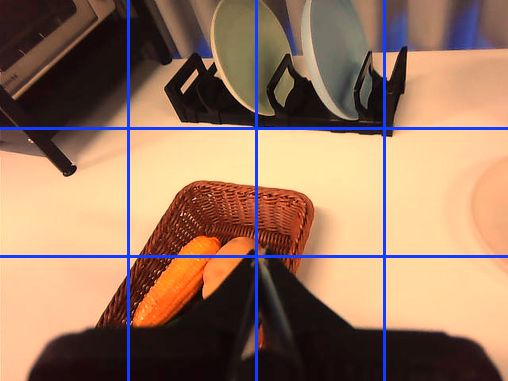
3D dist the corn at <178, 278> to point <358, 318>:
20.3 cm
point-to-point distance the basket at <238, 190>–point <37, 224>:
39.4 cm
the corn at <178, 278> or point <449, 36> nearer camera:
the corn at <178, 278>
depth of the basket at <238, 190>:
45.9 cm
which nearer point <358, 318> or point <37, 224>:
point <358, 318>
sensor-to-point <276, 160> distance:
57.7 cm
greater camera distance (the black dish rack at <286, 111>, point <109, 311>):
the black dish rack at <286, 111>
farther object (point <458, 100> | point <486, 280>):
point <458, 100>
